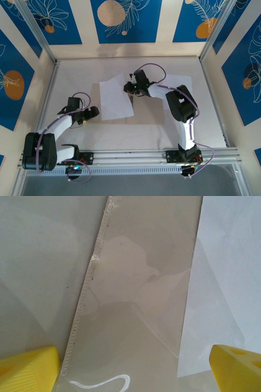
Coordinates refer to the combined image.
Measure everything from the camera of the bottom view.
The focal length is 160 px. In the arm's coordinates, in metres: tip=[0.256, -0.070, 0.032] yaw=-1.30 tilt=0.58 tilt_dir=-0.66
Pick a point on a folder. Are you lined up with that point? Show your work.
Folder: at (122, 318)
Spot straight below the gripper: (121, 342)
Gap right in the image ≈ 0.001 m
Gap up in the image ≈ 0.016 m
Image right, in the arm's axes = (cos(yaw), sin(yaw)) = (cos(-1.30), sin(-1.30)) = (0.267, -0.964)
Image up, in the arm's axes = (-sin(yaw), cos(yaw)) = (0.964, 0.267)
Move = gap right · image right + gap up · image up = 0.001 · (0.267, -0.964) + 0.016 · (0.964, 0.267) = (0.016, 0.003) m
New position = tip + move = (0.256, -0.070) + (0.016, 0.003) = (0.272, -0.067) m
Distance to move = √(0.016² + 0.003²) = 0.016 m
Lined up (within 0.02 m)? 0.016 < 0.02, so yes
